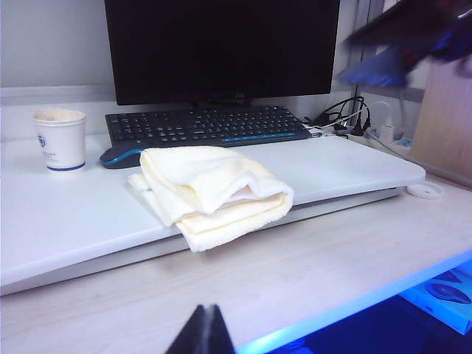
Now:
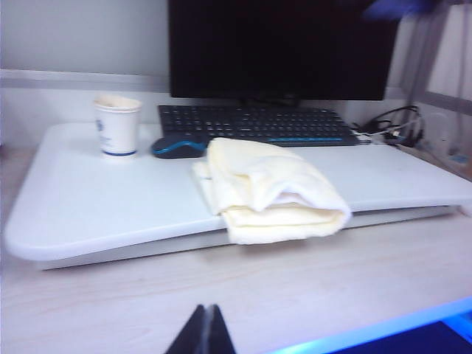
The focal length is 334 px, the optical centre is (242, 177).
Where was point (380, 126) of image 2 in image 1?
[331, 118]
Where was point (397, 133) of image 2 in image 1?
[347, 124]
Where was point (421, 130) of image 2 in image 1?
[368, 119]
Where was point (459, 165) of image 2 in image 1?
[404, 149]
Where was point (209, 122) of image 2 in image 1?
[160, 128]
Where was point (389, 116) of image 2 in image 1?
[338, 108]
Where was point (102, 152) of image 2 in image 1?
[48, 168]
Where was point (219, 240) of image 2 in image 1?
[176, 245]
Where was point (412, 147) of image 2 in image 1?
[361, 136]
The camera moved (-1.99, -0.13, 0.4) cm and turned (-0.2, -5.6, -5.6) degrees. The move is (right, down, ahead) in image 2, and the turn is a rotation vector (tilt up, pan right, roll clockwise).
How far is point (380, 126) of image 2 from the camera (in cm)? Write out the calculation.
In image 1: (331, 118)
Lens distortion: small
Corrected for the turn = (331, 118) rotated by (0.2, 5.6, 5.6) degrees = (373, 126)
Disparity in x = 373 - 380 = -7 px, too small to triangulate
Estimated depth ~ 98.3 cm
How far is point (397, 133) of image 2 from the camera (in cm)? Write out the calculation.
In image 1: (347, 124)
Lens distortion: small
Corrected for the turn = (347, 124) rotated by (0.2, 5.6, 5.6) degrees = (389, 133)
Disparity in x = 389 - 397 = -8 px, too small to triangulate
Estimated depth ~ 91.4 cm
